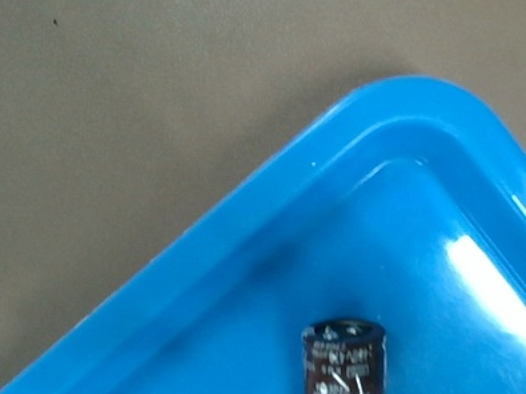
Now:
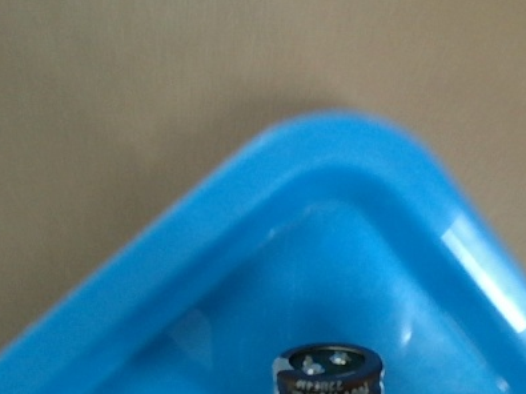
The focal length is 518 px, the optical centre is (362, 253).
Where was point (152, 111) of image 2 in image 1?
[236, 80]
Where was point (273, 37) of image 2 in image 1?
[349, 10]
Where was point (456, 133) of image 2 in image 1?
[523, 101]
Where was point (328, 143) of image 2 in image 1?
[401, 103]
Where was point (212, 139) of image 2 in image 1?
[290, 106]
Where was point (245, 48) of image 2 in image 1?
[323, 20]
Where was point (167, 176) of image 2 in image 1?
[248, 140]
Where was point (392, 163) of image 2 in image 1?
[462, 123]
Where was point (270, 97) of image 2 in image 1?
[345, 67]
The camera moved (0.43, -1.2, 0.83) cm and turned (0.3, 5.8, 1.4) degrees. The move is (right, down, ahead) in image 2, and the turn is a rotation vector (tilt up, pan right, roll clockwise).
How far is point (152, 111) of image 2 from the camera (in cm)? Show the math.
Same point in image 1: (236, 80)
Lens distortion: small
Without the rotation = (236, 80) rotated by (-0.3, -5.8, -1.4) degrees = (175, 82)
Shift in y = 82 - 111 = -29 px
Pixels from centre = 82 - 253 = -171 px
Depth = (focal length · move down - pixels from centre · move ahead) / shift = (518 · (-1.2) - (-171) · 0.83) / (-29) = (-621.6 - (-141.93)) / (-29) = -479.67 / (-29) = 16.5 cm
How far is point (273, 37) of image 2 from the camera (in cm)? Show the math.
Same point in image 1: (349, 10)
Lens distortion: small
Without the rotation = (349, 10) rotated by (-0.3, -5.8, -1.4) degrees = (290, 12)
Shift in y = 12 - 37 = -25 px
Pixels from centre = 12 - 253 = -241 px
Depth = (focal length · move down - pixels from centre · move ahead) / shift = (518 · (-1.2) - (-241) · 0.83) / (-25) = (-621.6 - (-200.03)) / (-25) = -421.57 / (-25) = 16.9 cm
